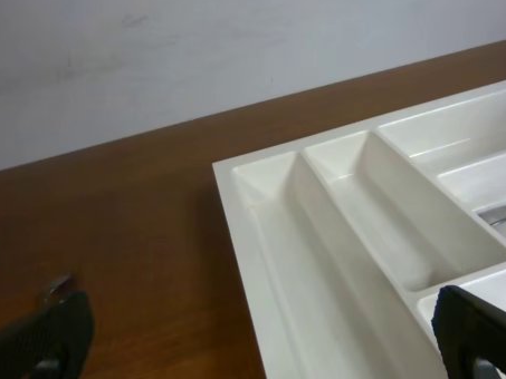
fingers to the metal spoon at <502, 213> forward along the gripper's axis	20.1 cm
lateral move to align with the metal spoon at <502, 213>	20.8 cm to the right
